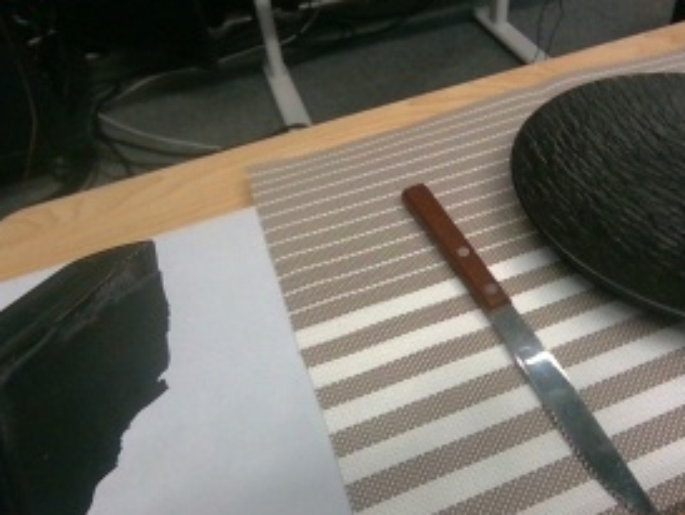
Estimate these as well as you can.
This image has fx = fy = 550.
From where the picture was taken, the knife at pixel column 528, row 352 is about 24 centimetres away.
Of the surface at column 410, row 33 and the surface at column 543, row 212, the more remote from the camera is the surface at column 410, row 33.
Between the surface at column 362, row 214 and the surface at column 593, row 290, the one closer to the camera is the surface at column 593, row 290.
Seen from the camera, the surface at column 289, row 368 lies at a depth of 26 centimetres.
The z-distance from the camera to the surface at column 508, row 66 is 167 centimetres.
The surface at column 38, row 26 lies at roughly 152 centimetres from the camera.
